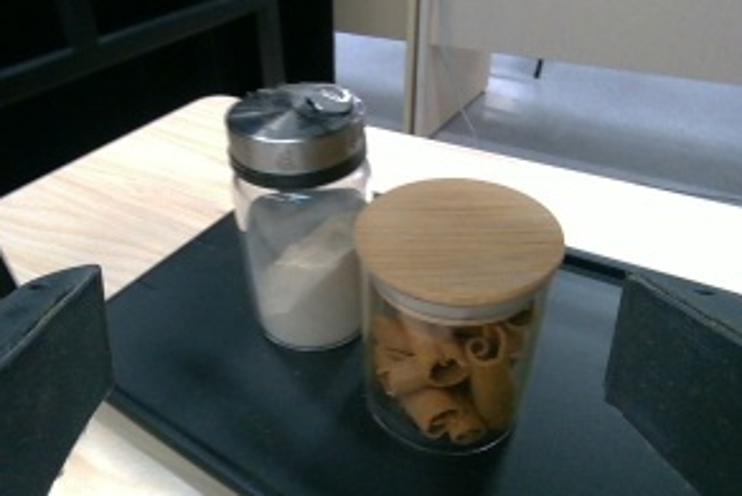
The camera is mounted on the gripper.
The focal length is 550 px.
**If the picture were reflected across its vertical centre line, is the metal lid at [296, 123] then to the left or right of the jar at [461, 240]?**
Right.

**Which way would a fan aimed from the jar at the metal lid push the air, right or left as seen by the camera?**
Left.

**Scanning upward from the bottom edge of the image, which of the metal lid or the jar do you hit last?**
The metal lid.

